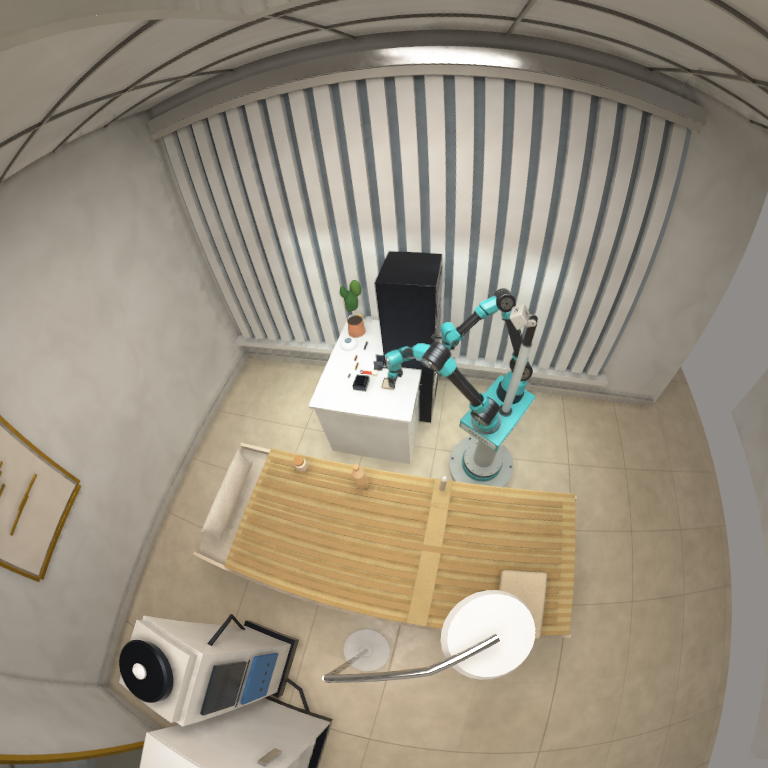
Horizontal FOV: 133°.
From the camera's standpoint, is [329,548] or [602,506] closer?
[329,548]

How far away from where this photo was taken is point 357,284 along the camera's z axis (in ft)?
7.715

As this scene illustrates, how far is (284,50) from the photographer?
1190 mm

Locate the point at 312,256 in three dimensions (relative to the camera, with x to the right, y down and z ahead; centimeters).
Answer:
(-55.0, -98.1, 238.4)

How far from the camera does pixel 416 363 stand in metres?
2.319

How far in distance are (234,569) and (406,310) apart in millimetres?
1832

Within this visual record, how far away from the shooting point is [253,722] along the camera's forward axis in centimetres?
101.7

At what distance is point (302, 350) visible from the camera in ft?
10.567

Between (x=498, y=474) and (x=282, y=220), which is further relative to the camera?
(x=498, y=474)

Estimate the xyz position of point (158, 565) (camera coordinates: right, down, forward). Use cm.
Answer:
(-199.8, 160.8, 215.2)

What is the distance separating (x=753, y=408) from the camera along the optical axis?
2073 mm

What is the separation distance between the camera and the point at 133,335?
206.6 centimetres

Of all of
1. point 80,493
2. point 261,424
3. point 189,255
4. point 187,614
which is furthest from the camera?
point 261,424

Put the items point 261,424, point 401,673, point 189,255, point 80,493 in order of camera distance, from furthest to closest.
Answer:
1. point 261,424
2. point 189,255
3. point 80,493
4. point 401,673

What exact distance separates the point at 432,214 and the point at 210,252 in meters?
1.945

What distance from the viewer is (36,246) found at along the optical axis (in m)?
1.083

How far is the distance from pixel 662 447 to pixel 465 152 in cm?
314.5

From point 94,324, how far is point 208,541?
1.698 metres

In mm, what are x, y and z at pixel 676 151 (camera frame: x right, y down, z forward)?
(1730, -1375, 1052)

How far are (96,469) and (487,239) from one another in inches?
128.24

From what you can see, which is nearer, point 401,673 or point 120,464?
point 401,673

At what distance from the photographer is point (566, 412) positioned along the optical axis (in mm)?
2839

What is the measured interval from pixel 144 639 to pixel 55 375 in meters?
1.705
